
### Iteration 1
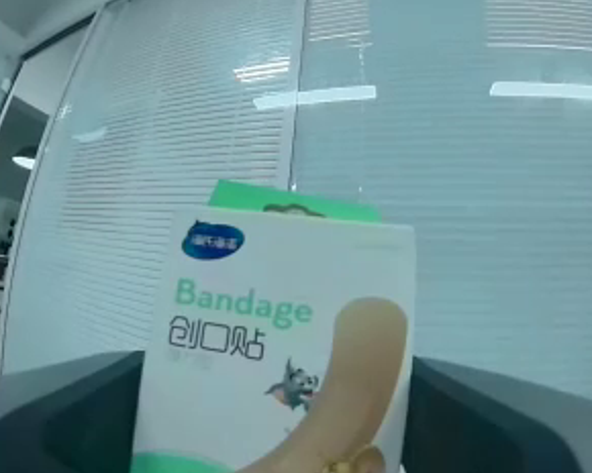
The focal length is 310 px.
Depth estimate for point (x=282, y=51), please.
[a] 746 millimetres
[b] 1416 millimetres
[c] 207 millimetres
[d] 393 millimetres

[a]

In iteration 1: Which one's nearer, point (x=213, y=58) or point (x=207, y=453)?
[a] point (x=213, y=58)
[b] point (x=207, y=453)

[b]


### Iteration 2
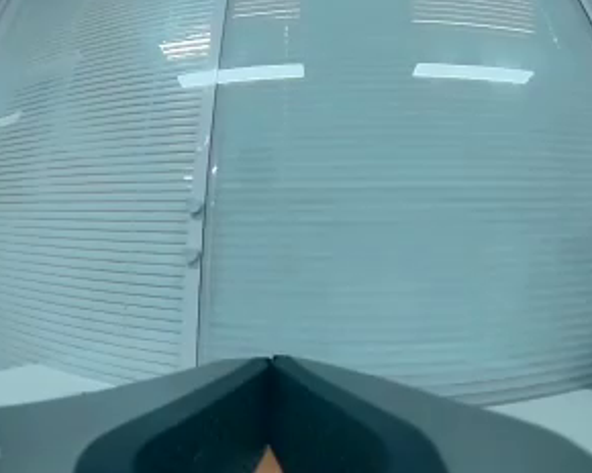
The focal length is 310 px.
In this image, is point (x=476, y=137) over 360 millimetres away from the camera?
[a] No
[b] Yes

[b]

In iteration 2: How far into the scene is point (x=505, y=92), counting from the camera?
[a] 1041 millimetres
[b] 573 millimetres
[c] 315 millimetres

[b]

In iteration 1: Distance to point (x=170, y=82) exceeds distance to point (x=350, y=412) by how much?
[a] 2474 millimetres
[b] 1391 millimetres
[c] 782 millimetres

[c]

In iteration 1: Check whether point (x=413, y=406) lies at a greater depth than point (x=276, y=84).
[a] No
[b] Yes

[a]

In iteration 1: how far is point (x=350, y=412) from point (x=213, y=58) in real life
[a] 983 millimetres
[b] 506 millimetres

[a]

